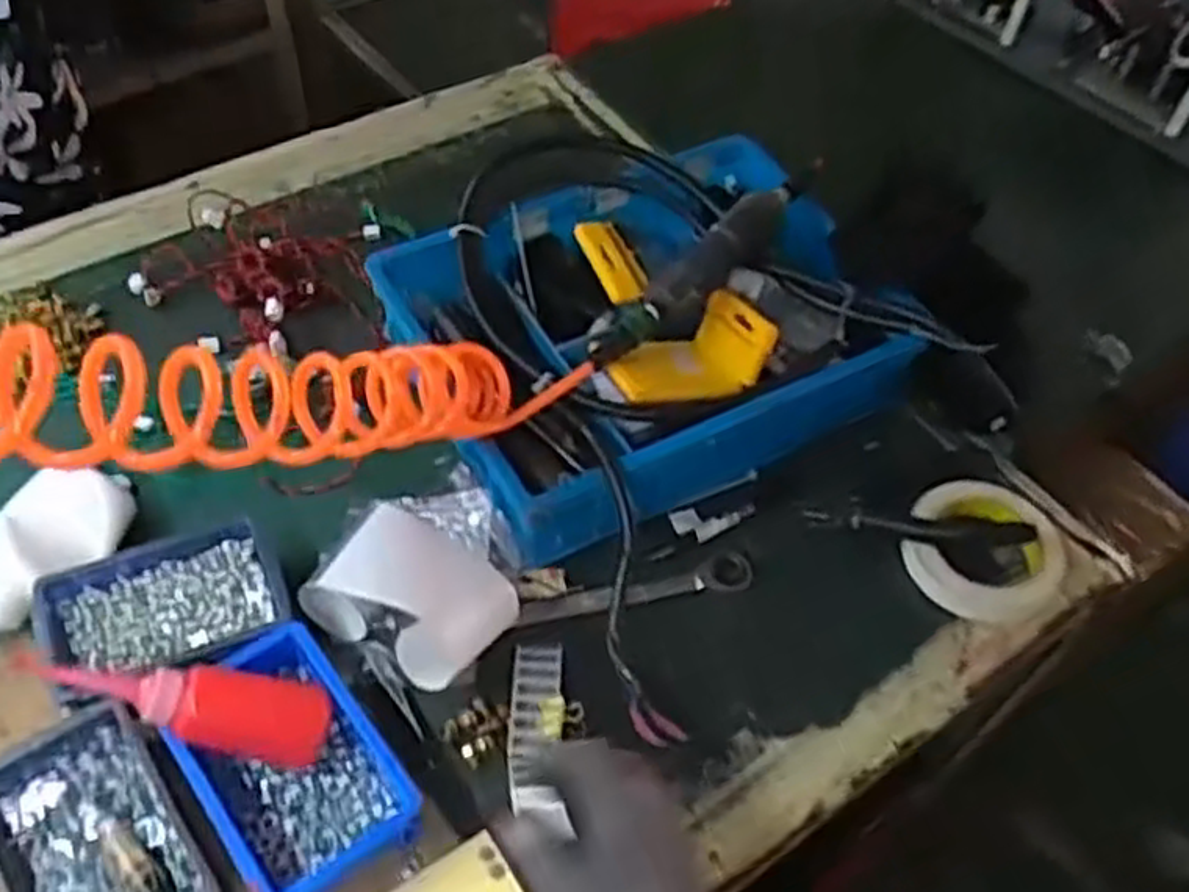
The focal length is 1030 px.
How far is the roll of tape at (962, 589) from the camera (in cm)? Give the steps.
Opposite edges: (899, 549), (1066, 550)
Physical size ≈ 12.2 cm
Apparent size = √((1066 − 899)² + (550 − 549)²) = 167 px
Distance = focal length × physical size / apparent size = 1030 × 12.2 / 167 = 75.2 cm
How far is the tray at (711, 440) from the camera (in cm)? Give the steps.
Opposite edges: (500, 514), (919, 338)
Physical size ≈ 36.0 cm
Apparent size = √((919 − 500)² + (514 − 338)²) = 454 px
Distance = focal length × physical size / apparent size = 1030 × 36.0 / 454 = 81.7 cm
